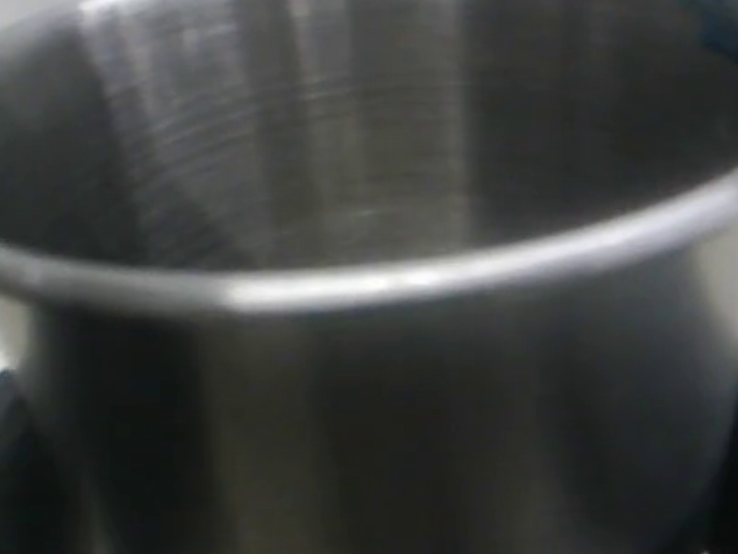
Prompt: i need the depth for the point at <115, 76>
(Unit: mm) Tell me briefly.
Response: The depth of the point at <115, 76> is 122mm.

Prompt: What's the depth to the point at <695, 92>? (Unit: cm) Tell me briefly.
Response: In camera coordinates, the point at <695, 92> has a depth of 10.6cm.

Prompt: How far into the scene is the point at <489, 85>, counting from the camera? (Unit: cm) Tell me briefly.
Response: Relative to the camera, the point at <489, 85> sits at a depth of 13.2cm.

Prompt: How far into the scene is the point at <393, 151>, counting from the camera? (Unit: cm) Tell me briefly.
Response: The distance between the lens and the point at <393, 151> is 14.1cm.

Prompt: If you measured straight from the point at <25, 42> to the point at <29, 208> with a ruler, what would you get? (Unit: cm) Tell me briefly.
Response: A straight line from the point at <25, 42> to the point at <29, 208> would be 2.2cm long.

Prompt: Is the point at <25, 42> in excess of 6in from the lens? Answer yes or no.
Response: No.

